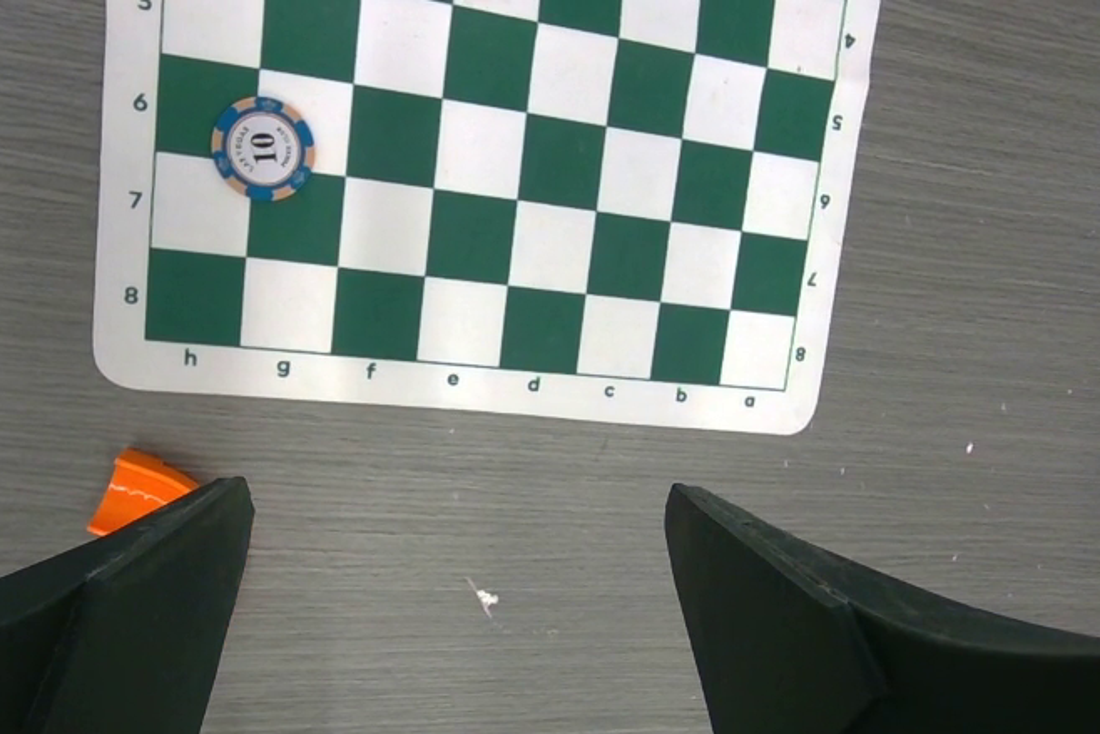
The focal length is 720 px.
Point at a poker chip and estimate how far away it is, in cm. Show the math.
Location: (263, 149)
Endpoints: (262, 97), (262, 201)
Apparent size = 201 - 97 = 104 px
Actual size ~ 4.0 cm
Depth = focal length * actual size / apparent size = 720 * 4.0 / 104 = 27.7 cm
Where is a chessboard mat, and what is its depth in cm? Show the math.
Location: (497, 219)
Endpoints: (106, 186), (845, 216)
Apparent size = sqrt((845 - 106)**2 + (216 - 186)**2) = 740 px
Actual size ~ 33.2 cm
Depth = focal length * actual size / apparent size = 720 * 33.2 / 740 = 32.3 cm
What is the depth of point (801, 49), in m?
0.333
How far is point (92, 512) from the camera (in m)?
0.297
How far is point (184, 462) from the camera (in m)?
0.302
